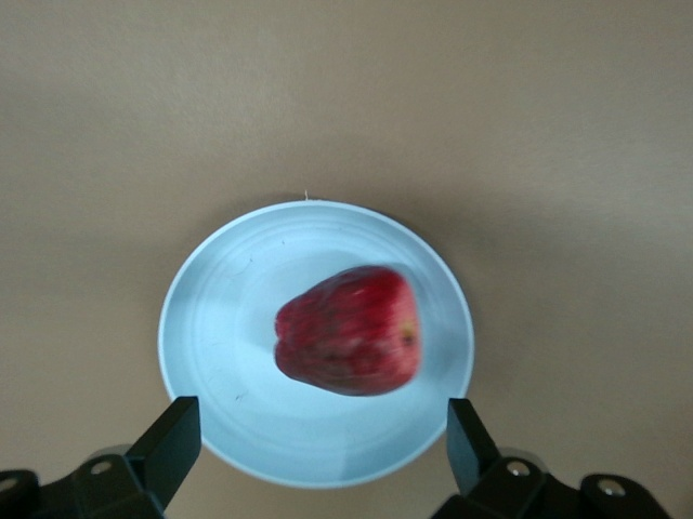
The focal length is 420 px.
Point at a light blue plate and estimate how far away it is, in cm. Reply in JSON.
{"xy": [292, 433], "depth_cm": 29.6}
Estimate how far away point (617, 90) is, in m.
0.251
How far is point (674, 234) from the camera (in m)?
0.274
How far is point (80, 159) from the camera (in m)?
0.256
